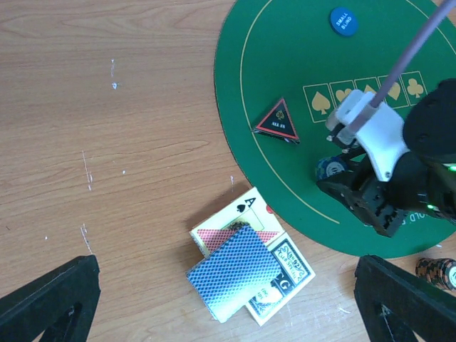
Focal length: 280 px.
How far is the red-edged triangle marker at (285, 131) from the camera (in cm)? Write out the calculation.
Physical span ≈ 5.6 cm
Edge pixels: (267, 114), (298, 143)
Span in pixels = √((298 - 267)² + (143 - 114)²) = 42 px
Distance from the camera = focal length · physical span / span in pixels = 280 · 5.6 / 42 = 37.3 cm
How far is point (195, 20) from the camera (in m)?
0.375
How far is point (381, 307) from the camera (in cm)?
8.0
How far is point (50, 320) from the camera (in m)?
0.071
